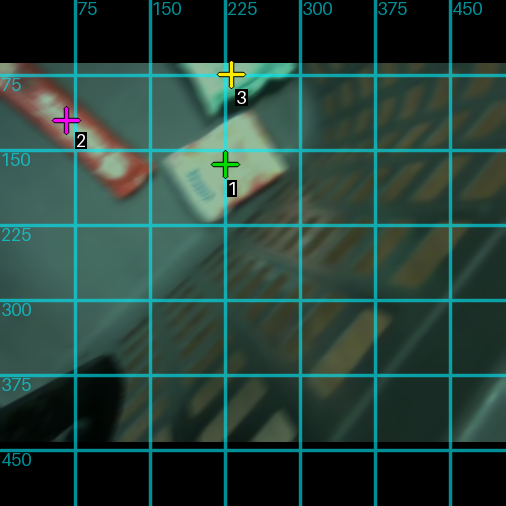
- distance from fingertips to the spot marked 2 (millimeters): 252
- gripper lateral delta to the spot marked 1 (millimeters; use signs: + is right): -61
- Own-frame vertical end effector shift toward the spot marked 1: up
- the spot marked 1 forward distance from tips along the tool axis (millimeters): 204
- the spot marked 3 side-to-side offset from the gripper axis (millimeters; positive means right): -54
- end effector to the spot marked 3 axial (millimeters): 228
